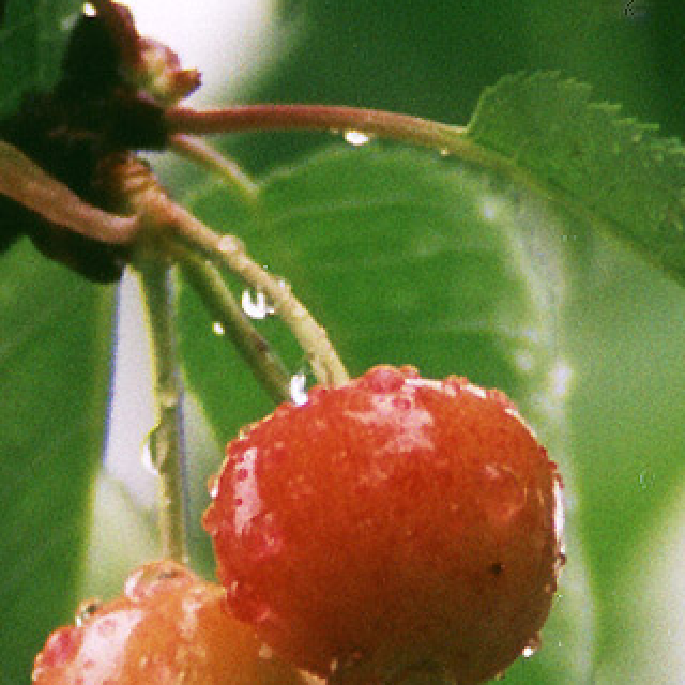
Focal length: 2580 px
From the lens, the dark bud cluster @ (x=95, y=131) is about 153 mm away.
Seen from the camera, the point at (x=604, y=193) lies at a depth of 143 mm.
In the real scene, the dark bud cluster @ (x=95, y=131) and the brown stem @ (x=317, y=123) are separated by 14 mm, point to point.
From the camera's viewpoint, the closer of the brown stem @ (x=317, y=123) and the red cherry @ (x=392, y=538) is the red cherry.
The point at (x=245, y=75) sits 230 mm from the camera.
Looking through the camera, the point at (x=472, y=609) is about 131 mm away.
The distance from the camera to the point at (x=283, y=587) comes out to 132 mm.
